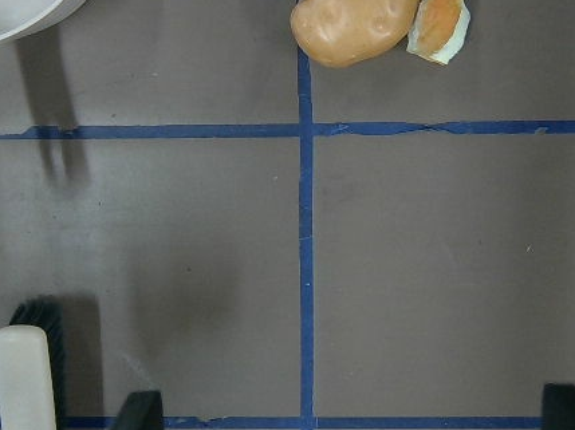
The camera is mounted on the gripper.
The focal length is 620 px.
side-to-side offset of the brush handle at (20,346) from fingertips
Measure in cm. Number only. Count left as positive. 21.4
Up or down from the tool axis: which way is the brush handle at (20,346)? down
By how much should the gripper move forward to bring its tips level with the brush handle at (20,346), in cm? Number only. 27.6
